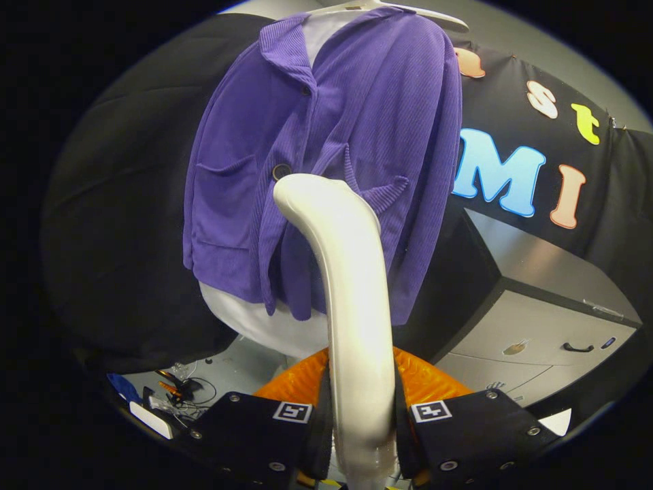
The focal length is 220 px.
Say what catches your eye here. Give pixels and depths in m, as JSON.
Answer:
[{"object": "glossy white curved steamer handle", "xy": [354, 299], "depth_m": 0.102}, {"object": "purple ribbed cardigan", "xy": [327, 136], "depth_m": 0.202}]

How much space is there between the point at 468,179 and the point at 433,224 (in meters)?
0.600

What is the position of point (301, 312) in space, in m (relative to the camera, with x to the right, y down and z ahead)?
(-0.032, 0.092, 0.256)

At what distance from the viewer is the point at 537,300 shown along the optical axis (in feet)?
0.534

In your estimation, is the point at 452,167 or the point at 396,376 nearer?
the point at 396,376

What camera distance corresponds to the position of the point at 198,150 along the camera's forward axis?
0.287 metres

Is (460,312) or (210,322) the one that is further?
(210,322)

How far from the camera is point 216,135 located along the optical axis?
0.262m

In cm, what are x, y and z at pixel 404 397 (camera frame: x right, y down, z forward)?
(2.9, 7.3, 6.8)

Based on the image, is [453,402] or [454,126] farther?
[454,126]

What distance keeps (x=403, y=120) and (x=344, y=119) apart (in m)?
0.058

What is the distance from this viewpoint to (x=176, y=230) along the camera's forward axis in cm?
71.3

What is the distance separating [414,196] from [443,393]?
20.4 centimetres

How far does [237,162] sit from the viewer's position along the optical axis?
0.265 meters

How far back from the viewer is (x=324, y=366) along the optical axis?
4.08 inches

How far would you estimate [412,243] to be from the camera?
9.19 inches

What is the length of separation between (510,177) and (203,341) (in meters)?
1.551

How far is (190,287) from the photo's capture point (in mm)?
807
